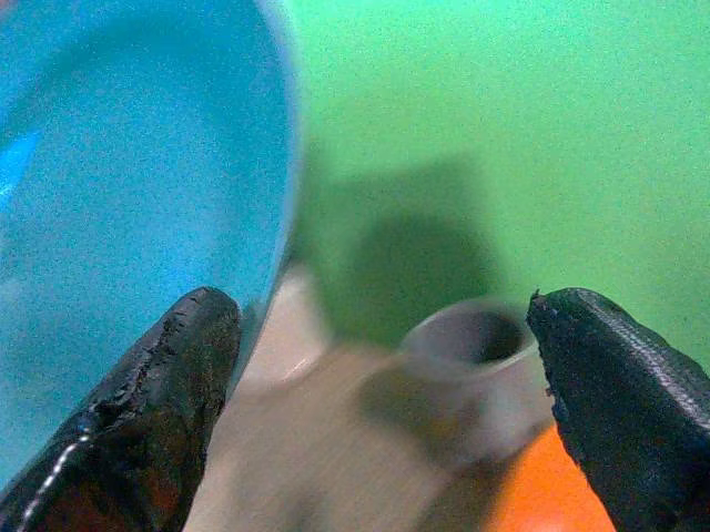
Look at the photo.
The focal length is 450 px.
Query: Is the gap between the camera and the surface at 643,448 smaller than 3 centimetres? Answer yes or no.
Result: no
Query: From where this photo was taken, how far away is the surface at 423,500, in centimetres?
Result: Its depth is about 29.3 centimetres.
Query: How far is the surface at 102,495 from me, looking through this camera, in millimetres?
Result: 57 millimetres or so.
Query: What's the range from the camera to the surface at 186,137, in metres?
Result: Maybe 0.145 metres.
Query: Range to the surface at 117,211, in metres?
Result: 0.156 metres or so.
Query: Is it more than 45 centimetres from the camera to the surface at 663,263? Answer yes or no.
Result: no
